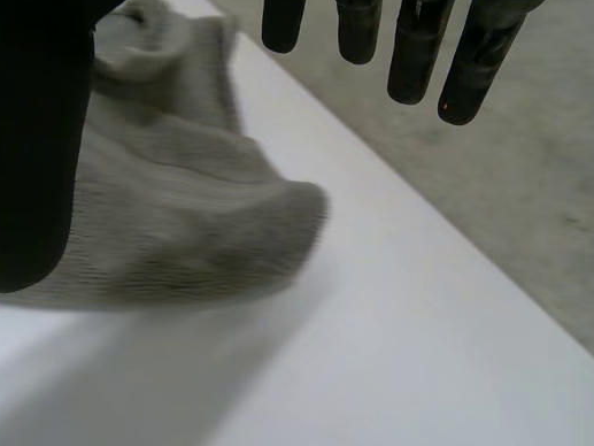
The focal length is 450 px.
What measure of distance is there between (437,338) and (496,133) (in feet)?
1.028

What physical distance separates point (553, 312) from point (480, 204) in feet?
0.584

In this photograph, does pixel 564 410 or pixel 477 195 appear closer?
pixel 564 410

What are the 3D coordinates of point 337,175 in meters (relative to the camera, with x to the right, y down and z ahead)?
(0.048, -0.058, 0.557)

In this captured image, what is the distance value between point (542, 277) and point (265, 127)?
1.396 ft

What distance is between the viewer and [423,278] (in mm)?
492

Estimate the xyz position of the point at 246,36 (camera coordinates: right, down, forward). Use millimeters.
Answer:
(-81, -295, 709)

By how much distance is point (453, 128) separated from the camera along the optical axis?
62.2cm

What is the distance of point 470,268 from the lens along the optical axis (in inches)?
23.09

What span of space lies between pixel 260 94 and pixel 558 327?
0.505 m

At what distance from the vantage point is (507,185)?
615 millimetres

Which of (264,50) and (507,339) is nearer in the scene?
(507,339)

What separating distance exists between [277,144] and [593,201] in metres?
0.397

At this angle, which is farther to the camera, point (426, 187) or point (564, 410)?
point (426, 187)

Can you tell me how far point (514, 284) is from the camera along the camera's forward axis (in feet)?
2.079

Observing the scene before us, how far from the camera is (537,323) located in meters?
0.586

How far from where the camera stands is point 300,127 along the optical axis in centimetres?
58.9

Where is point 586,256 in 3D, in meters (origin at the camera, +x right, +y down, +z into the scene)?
(0.370, 0.043, 0.600)

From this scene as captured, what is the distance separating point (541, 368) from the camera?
1.651 feet

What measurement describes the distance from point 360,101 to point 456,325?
1.166 ft

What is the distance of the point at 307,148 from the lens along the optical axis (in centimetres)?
55.6
